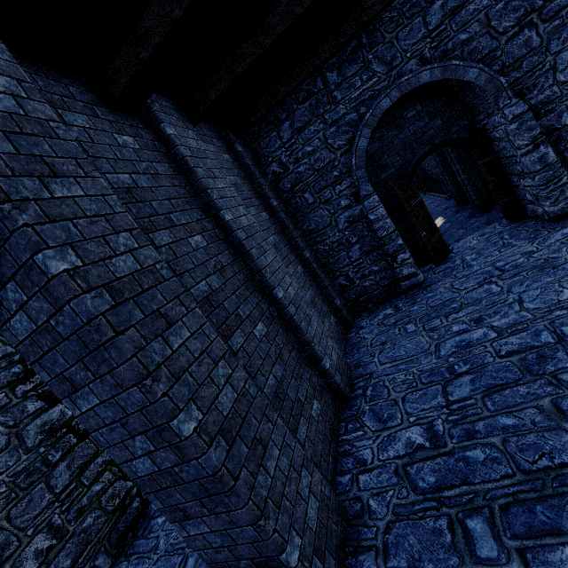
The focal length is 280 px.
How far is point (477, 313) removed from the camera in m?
5.11

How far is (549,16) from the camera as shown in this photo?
5.23 m

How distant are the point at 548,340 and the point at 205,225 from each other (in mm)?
4979

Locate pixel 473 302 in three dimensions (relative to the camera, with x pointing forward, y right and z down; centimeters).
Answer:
(548, 366, 35)

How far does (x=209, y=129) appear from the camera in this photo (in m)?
6.22

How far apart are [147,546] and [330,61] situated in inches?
396

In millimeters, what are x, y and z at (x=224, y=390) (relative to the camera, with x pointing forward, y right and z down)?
(2662, -562, 1002)

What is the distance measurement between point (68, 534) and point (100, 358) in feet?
16.1

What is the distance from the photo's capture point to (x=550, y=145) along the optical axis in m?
5.70

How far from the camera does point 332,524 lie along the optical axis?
3.03 m

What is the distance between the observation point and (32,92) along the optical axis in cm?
247

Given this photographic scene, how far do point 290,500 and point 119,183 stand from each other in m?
3.70

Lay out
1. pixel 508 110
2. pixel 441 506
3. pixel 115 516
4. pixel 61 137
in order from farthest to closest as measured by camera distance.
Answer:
1. pixel 508 110
2. pixel 115 516
3. pixel 441 506
4. pixel 61 137

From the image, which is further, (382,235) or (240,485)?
(382,235)

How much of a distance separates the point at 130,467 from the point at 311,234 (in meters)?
6.29

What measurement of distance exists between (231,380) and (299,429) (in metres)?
1.49

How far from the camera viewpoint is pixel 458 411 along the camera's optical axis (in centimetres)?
366

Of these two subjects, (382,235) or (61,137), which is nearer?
(61,137)

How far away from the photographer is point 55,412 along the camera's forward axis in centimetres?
528

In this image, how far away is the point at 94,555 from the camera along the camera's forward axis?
4.80 metres

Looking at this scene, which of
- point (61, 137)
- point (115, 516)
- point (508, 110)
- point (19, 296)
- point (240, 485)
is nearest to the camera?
point (19, 296)

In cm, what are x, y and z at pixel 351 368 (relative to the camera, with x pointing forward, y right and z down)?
(586, 140, 175)

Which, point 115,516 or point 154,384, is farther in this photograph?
point 115,516
